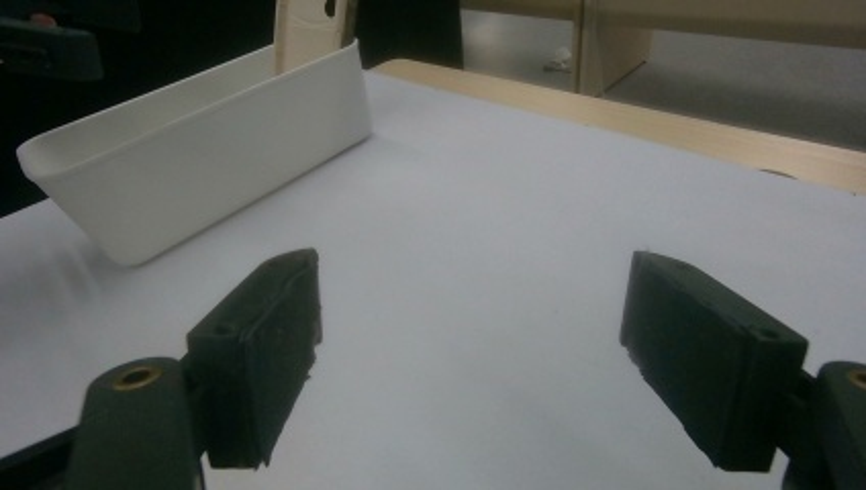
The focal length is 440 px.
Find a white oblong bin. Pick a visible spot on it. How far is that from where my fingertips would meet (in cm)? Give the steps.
Where the fingertips would meet: pixel (467, 279), depth ≈ 11.2 cm
White oblong bin: pixel (164, 162), depth ≈ 33.0 cm
Ahead = object depth - fingertip depth = 33.0 - 11.2 = 21.8 cm
Right of the fingertips ≈ -20.9 cm
Down from the fingertips ≈ -7.2 cm
Total distance = √(ahead² + right² + down²) = √(21.8² + (-20.9)² + (-7.2)²) = 31.0 cm
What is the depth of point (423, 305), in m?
0.278
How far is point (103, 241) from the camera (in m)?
0.330
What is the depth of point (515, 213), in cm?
33.1
